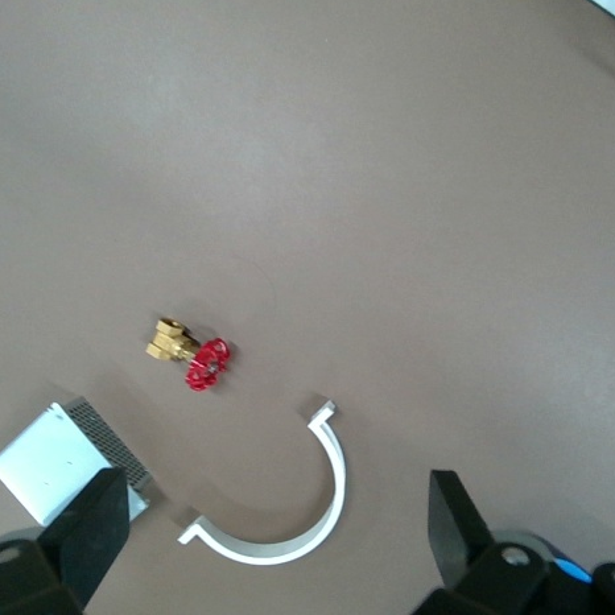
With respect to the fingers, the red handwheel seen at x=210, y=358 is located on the left.
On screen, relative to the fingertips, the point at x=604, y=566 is lower.
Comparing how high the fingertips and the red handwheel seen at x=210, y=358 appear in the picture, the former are lower.
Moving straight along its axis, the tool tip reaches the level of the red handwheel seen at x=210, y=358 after 0.285 metres.
